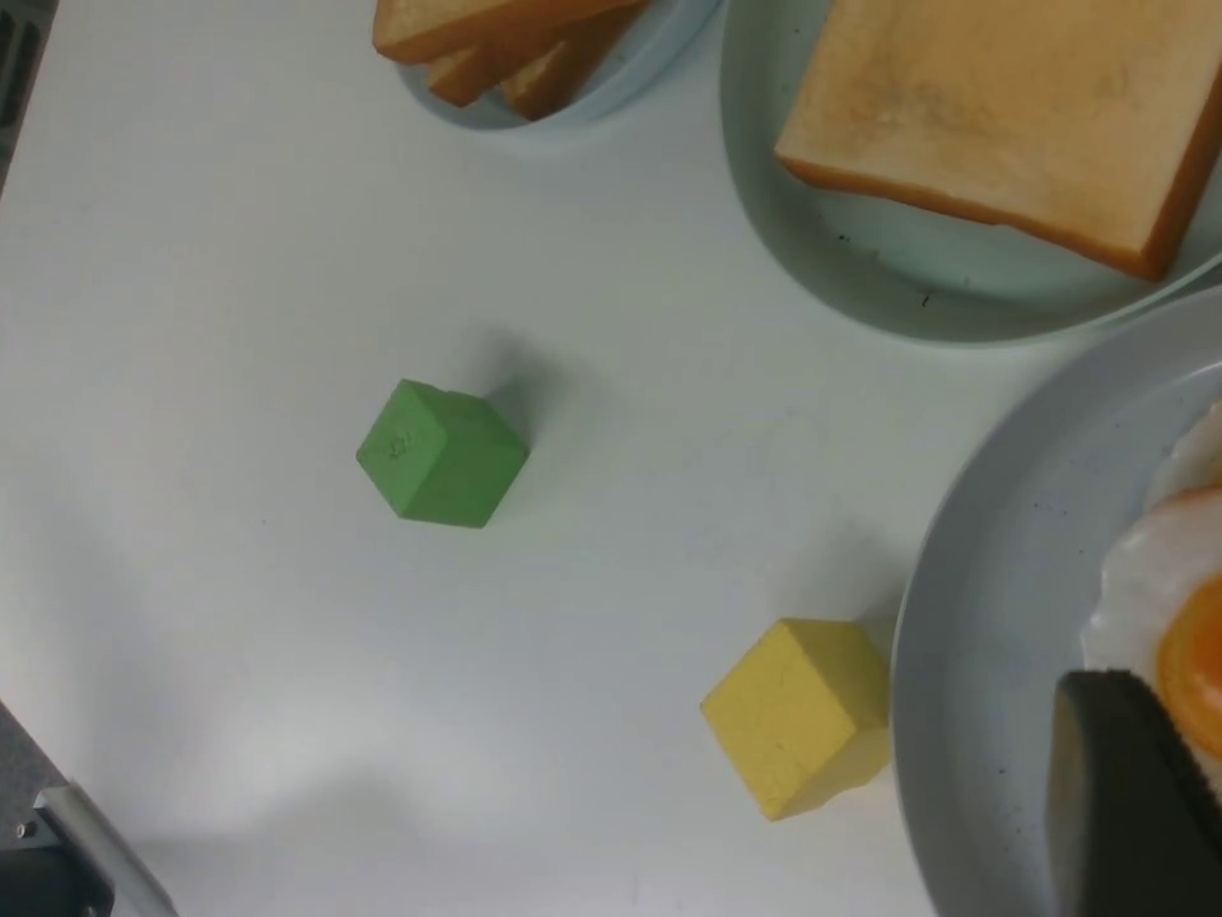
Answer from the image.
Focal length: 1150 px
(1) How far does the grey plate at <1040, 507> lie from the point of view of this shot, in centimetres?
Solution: About 28 cm
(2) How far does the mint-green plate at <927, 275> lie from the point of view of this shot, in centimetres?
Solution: About 31 cm
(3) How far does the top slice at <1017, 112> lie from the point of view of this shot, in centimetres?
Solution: About 28 cm
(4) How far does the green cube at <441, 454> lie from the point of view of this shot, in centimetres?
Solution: About 37 cm
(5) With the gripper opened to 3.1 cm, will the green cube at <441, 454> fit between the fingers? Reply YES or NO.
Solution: NO
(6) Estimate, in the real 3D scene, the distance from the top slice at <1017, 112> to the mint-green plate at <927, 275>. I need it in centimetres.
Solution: About 5 cm
